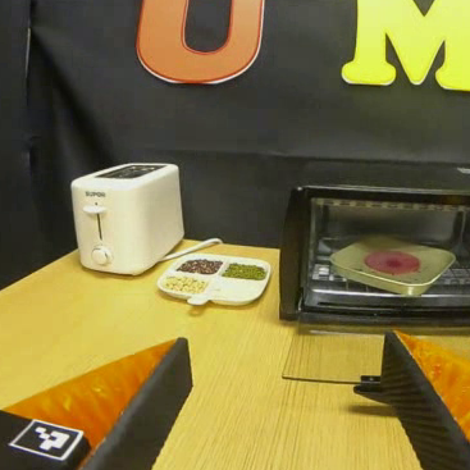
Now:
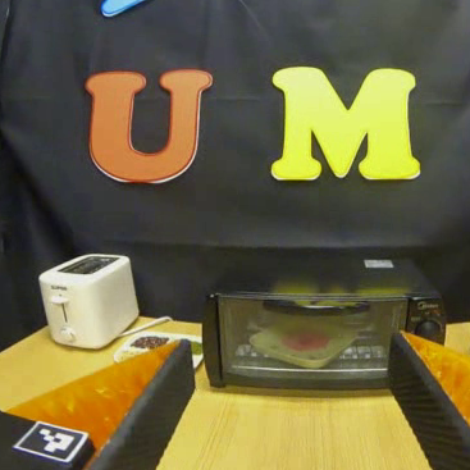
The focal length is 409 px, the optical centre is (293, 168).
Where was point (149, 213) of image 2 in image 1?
[201, 117]
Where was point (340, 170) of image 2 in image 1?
[415, 77]
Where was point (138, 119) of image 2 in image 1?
[194, 16]
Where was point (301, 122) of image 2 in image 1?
[375, 24]
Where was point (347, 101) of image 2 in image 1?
[423, 7]
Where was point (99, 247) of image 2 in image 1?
[141, 156]
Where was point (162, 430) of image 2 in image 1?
on the gripper
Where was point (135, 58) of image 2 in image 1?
out of view
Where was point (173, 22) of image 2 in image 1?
out of view
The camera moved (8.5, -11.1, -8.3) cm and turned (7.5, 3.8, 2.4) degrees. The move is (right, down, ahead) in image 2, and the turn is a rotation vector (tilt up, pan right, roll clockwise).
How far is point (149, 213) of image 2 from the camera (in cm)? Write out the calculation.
Same point in image 1: (201, 117)
Lens distortion: too large to triangulate
Depth ≈ 87.6 cm
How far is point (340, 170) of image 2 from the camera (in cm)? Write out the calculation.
Same point in image 1: (415, 77)
Lens distortion: too large to triangulate
Depth ≈ 90.0 cm
